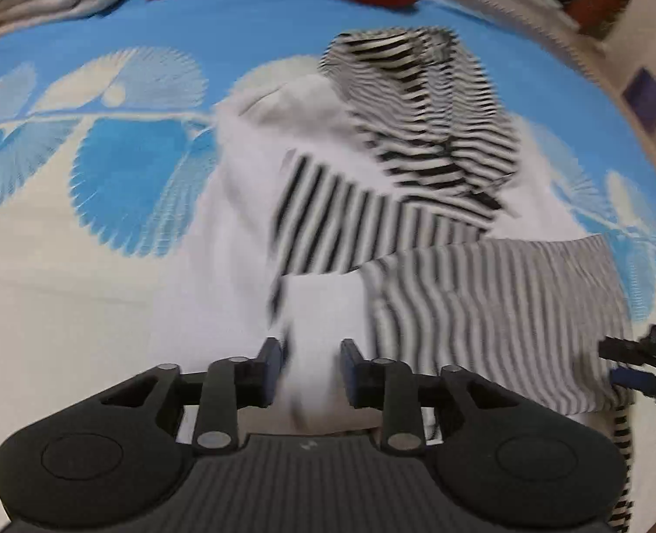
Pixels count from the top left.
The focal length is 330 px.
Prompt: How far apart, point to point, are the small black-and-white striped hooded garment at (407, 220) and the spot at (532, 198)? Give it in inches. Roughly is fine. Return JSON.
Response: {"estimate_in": 8}

